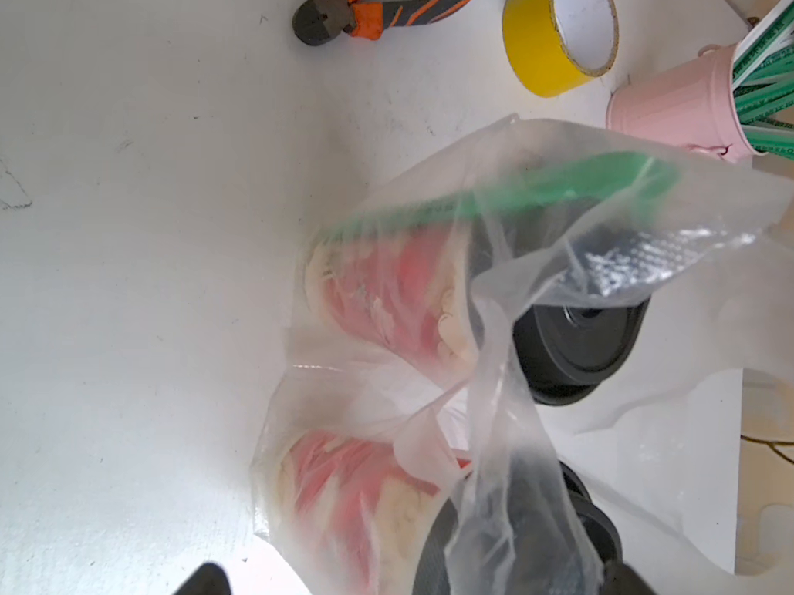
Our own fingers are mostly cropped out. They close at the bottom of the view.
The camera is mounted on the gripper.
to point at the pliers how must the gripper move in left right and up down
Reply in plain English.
To center the pliers on the tool axis, the gripper moves 5.2 cm left and 9.1 cm up.
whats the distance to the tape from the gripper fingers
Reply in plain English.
The separation between the fingertips and the tape measures 44.4 cm.
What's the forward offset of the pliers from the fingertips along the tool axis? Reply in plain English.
The fingertips would come level with the pliers after a forward move of 29.1 cm.
